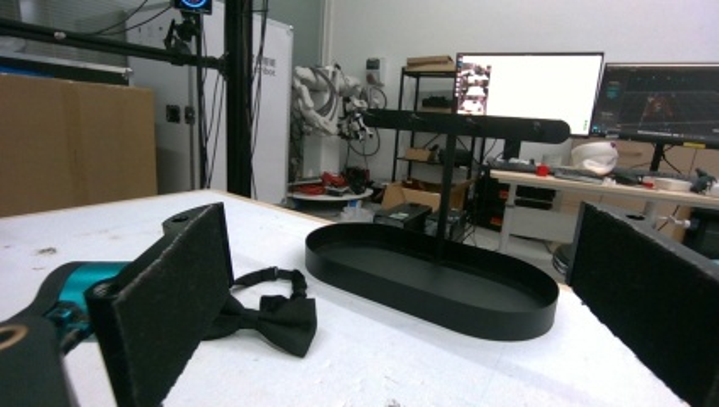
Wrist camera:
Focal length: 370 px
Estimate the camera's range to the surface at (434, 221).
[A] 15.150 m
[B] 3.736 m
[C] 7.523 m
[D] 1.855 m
[D]
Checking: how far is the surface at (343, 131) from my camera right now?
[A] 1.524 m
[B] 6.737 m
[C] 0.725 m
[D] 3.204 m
[D]
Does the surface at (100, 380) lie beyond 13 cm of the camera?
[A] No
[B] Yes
[B]
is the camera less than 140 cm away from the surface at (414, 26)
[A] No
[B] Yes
[A]
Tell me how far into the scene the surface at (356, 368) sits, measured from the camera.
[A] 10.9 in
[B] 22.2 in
[A]
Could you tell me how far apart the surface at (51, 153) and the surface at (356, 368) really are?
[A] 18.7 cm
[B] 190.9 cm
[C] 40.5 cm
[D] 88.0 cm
[B]
